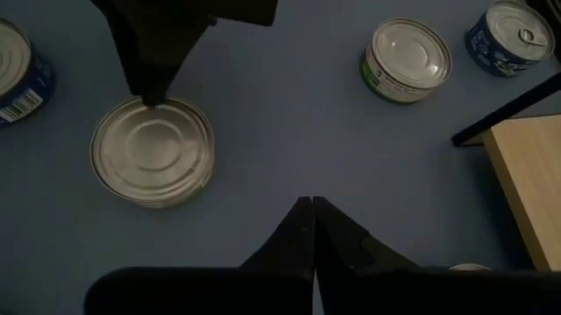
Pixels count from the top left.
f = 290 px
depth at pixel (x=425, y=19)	34.8 cm
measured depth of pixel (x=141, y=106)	21.9 cm
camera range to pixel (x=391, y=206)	25.4 cm
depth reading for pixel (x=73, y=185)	21.6 cm
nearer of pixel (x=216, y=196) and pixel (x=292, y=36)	pixel (x=216, y=196)
